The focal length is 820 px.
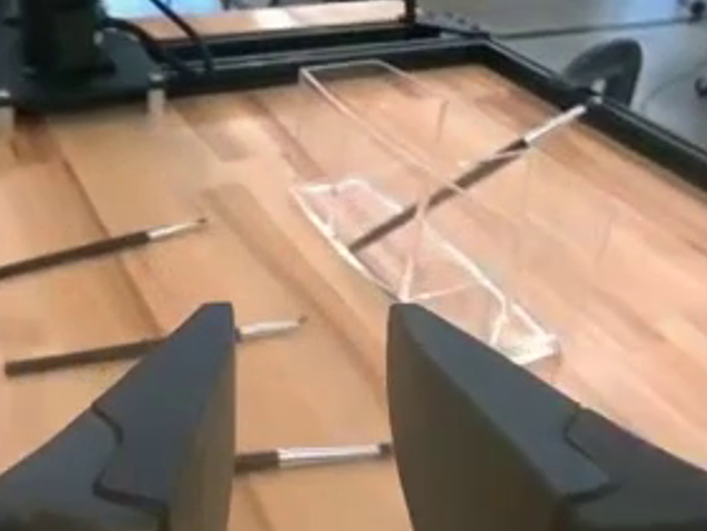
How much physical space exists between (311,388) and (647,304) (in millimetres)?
195

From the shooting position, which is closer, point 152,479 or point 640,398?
point 152,479

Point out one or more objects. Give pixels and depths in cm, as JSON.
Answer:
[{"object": "brush", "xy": [311, 456], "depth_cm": 32.4}]

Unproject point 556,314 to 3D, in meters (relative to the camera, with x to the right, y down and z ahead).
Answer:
(0.100, 0.024, 0.431)

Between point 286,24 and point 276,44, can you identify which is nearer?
point 276,44

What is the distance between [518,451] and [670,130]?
0.584 metres

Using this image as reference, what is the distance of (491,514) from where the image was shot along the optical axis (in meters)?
0.078

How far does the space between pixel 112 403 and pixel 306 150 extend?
474 millimetres

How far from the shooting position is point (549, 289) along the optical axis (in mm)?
449

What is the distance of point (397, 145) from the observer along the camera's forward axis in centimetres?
55.6

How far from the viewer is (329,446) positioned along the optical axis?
1.090 ft

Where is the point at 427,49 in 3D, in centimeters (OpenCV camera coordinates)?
(6.1, -18.2, 69.0)

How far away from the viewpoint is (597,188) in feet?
1.807

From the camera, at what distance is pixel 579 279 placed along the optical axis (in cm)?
46.0

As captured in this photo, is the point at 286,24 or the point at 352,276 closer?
the point at 352,276

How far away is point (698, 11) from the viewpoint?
12.703ft

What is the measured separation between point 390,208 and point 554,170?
13.7 centimetres

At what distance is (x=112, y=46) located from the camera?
22.86 inches
